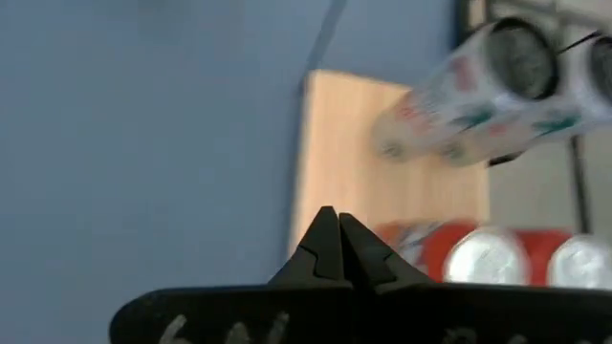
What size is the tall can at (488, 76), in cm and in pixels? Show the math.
Physical size ≈ 15.8 cm
Opposite edges: (373, 134), (551, 45)
Apparent size = √((551 - 373)² + (134 - 45)²) = 199 px
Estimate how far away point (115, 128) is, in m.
0.310
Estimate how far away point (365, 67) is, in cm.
38.0
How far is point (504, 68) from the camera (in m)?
0.172
